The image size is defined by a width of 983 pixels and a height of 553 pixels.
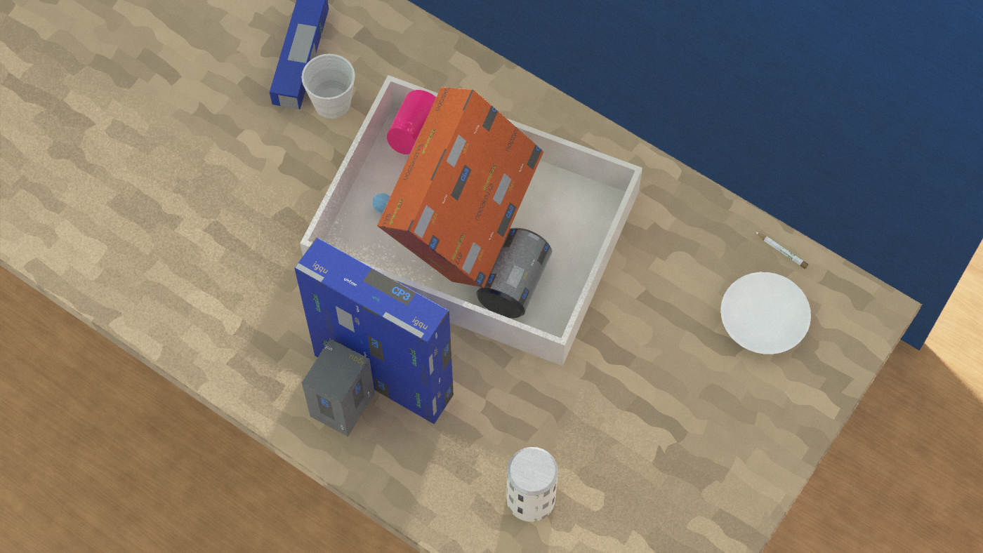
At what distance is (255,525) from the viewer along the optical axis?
324.2 centimetres

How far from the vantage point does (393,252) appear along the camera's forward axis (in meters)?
2.56

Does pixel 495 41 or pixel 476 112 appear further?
pixel 495 41

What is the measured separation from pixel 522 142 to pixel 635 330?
0.31 metres

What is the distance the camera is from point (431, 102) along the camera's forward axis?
8.462ft

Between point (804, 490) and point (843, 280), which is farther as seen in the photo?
point (804, 490)

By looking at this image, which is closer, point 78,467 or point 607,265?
point 607,265

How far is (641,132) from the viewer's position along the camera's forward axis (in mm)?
3379

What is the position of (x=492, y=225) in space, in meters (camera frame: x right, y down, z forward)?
(0.001, -0.071, 2.465)

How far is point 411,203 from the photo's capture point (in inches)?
93.43

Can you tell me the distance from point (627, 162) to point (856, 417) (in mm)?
1023

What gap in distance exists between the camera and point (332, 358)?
2355 mm

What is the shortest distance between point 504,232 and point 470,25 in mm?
1064

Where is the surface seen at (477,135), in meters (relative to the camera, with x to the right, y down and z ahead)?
(-0.020, -0.192, 2.420)

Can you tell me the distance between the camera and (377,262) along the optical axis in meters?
2.56

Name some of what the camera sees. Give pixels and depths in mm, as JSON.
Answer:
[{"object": "box", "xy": [461, 187], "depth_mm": 2411}]

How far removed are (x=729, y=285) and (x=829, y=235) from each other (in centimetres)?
76.9

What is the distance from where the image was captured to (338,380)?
2.34 m
